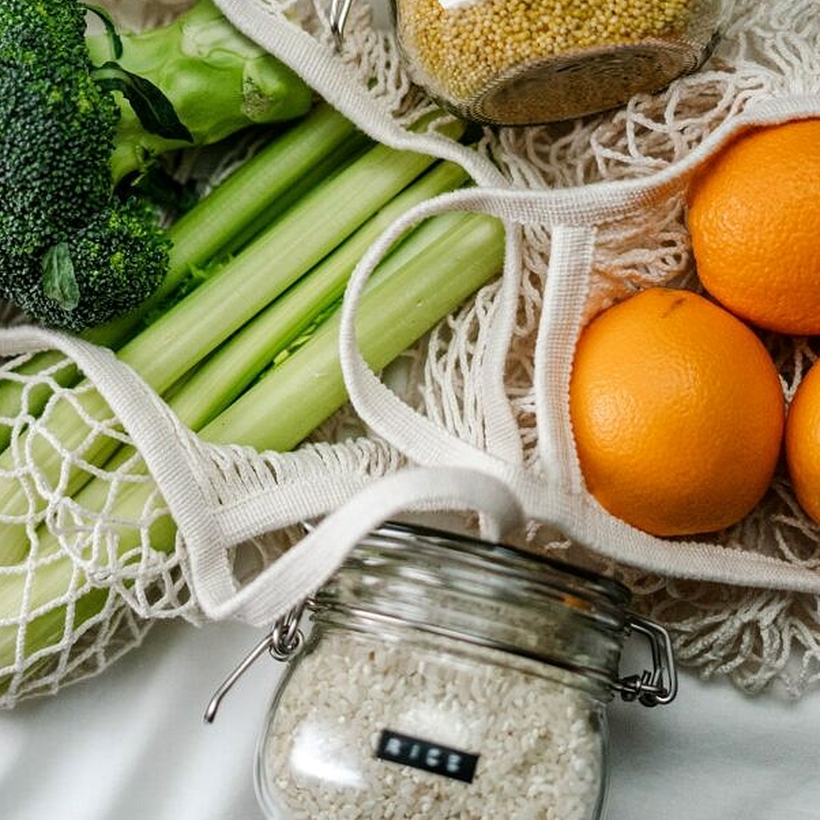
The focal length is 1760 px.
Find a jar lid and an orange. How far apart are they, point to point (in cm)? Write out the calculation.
Jar lid: at (481, 600), depth ≈ 54.5 cm
Orange: at (674, 414), depth ≈ 54.2 cm
Offset across the image ≈ 8.3 cm
Depth offset = 54.5 - 54.2 = 0.3 cm
Straight-line distance = √(offset across the image² + depth offset²) = √(8.3² + 0.3²) = 8.3 cm
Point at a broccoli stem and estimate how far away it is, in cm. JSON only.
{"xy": [195, 83], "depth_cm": 59.6}
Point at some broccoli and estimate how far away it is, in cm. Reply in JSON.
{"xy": [51, 130], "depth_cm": 56.0}
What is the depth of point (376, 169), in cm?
61.0
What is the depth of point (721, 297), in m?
0.571
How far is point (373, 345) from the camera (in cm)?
60.0
